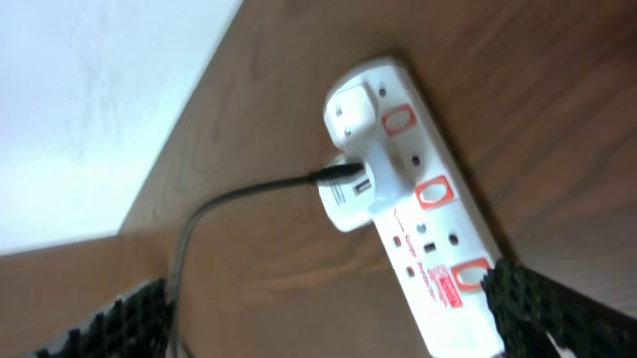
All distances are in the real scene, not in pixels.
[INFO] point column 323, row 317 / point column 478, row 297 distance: 18 centimeters
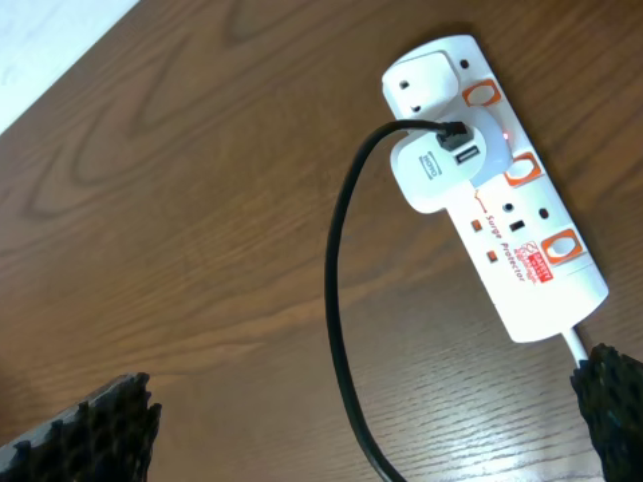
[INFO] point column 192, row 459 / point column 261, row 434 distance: 9 centimeters
